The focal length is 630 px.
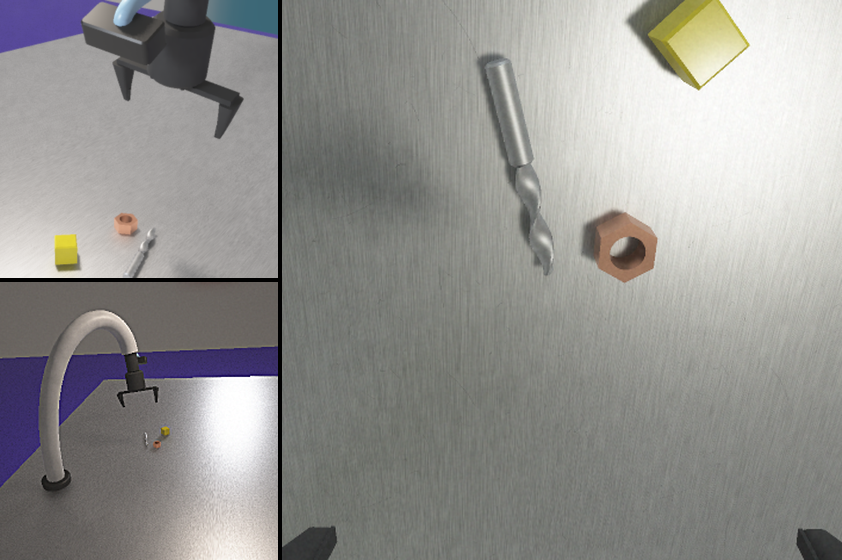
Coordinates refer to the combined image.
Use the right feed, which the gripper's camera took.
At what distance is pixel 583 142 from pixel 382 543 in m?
0.257

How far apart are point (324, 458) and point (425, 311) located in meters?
0.105

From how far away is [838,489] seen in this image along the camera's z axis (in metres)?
0.389

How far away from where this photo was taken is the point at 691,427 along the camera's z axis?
35.4 centimetres

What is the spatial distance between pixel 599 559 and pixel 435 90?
0.294 metres

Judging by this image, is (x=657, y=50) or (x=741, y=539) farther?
(x=741, y=539)

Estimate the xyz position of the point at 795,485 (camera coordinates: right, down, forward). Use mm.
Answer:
(140, 123, 383)

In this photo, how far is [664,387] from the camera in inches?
13.33

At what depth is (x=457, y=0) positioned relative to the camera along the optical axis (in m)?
0.243

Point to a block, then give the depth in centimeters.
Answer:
(699,38), 23.6 centimeters

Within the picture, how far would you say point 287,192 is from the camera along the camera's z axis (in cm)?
26.8

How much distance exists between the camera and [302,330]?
0.298 metres

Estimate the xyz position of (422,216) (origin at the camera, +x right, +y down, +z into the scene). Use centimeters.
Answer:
(-6.2, -2.8, 28.0)

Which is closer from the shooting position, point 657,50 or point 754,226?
point 657,50

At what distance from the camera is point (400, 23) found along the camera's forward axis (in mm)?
244

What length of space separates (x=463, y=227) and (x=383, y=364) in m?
0.083

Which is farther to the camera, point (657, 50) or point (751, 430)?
point (751, 430)

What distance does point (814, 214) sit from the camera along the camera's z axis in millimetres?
302

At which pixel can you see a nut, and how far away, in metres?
[635,258], 0.294 metres
